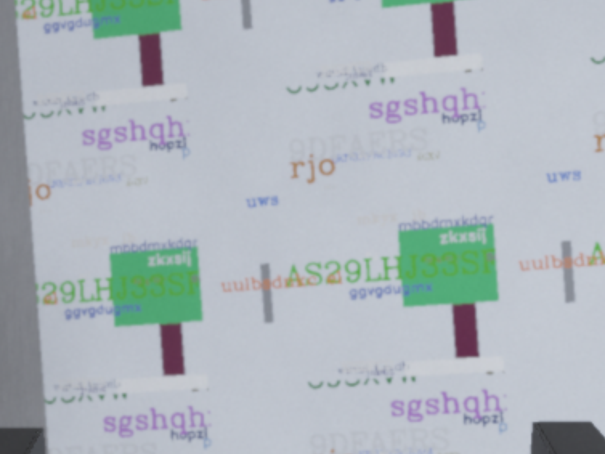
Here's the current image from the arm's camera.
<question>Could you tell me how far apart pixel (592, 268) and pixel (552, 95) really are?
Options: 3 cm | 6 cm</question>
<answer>6 cm</answer>
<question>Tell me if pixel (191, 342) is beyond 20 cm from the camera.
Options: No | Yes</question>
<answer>Yes</answer>
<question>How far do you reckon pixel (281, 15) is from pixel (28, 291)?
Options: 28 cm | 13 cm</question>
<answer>13 cm</answer>
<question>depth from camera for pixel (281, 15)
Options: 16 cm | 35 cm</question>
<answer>35 cm</answer>
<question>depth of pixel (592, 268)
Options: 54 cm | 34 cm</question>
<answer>34 cm</answer>
